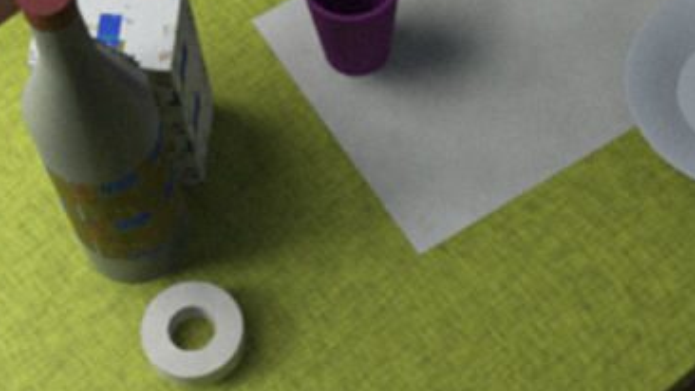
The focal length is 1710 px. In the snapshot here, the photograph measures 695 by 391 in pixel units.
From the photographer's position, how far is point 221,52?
1.224 m

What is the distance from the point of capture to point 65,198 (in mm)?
1049

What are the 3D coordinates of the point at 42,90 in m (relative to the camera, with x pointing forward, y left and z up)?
(0.959, 0.171, 0.059)

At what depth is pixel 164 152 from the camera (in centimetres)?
104.8

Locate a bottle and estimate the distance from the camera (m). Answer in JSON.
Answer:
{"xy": [101, 139], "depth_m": 0.975}

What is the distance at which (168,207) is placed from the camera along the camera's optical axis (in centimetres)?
108.7

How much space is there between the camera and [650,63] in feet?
3.891

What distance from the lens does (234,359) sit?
1109 millimetres

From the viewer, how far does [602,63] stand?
47.39 inches

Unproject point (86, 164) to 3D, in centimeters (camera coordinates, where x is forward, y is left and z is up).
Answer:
(99.0, 15.1, 1.8)

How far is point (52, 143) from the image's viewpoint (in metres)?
0.980
